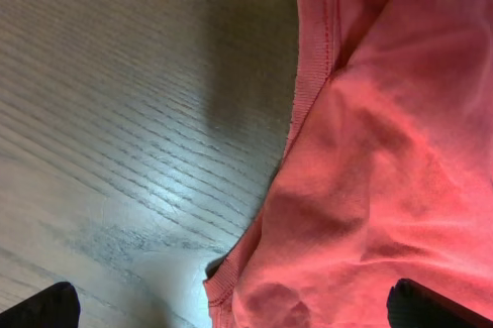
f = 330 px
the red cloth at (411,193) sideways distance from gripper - 9.3 cm right
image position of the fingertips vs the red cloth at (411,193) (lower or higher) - lower
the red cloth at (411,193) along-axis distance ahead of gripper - 7.8 cm
